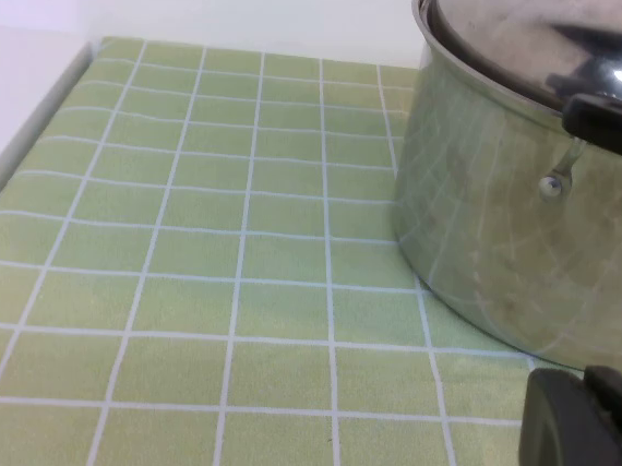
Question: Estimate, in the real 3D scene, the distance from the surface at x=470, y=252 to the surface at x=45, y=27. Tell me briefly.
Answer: ~437 mm

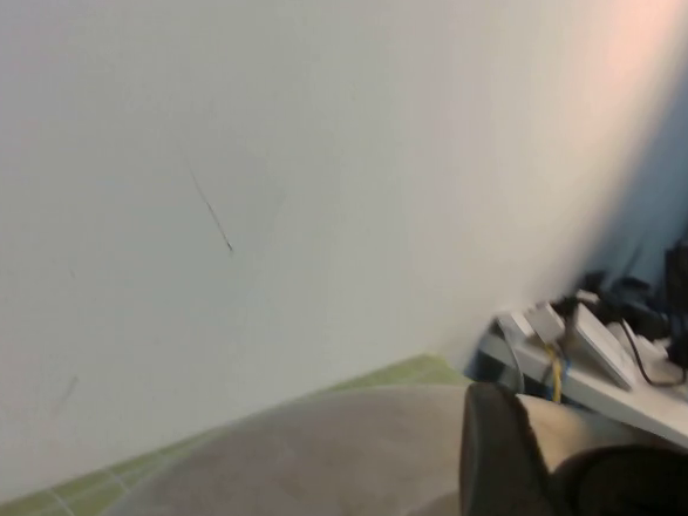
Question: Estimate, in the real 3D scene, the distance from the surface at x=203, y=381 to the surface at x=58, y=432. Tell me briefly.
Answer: ~142 mm

